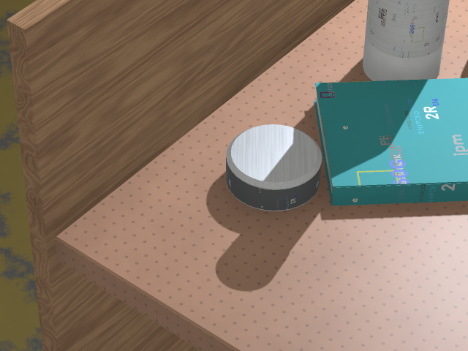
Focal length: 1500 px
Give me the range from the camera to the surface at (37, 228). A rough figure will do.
about 4 feet
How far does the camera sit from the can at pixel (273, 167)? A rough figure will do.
about 4 feet
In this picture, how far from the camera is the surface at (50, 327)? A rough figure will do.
about 5 feet
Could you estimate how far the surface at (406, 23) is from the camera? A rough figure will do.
about 5 feet
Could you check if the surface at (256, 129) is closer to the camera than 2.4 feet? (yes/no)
no
